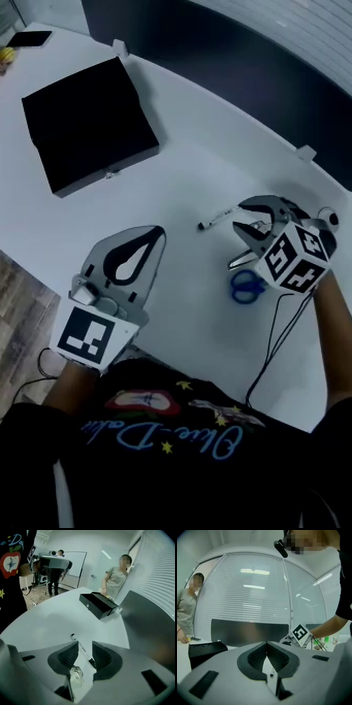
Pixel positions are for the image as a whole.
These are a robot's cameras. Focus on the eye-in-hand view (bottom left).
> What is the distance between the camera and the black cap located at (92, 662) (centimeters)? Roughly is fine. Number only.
14
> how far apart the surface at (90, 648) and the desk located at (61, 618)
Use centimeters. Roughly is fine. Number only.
19
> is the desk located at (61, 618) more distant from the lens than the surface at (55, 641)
yes
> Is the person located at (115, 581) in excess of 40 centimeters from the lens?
yes
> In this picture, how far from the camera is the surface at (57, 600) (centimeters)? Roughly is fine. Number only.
32
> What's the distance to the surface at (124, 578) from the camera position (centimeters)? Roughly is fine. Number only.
59
